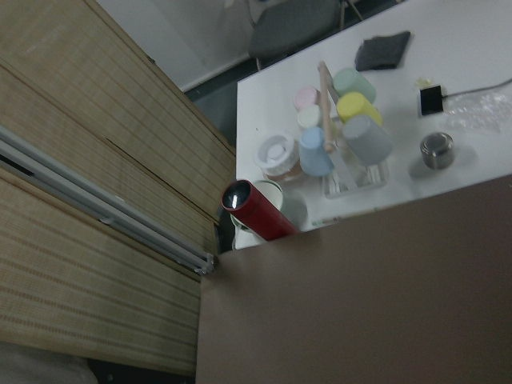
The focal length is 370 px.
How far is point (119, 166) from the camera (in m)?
1.072
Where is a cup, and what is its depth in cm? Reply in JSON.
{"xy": [315, 162], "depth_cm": 70.2}
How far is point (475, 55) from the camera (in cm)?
77.5
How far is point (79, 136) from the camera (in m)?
0.987
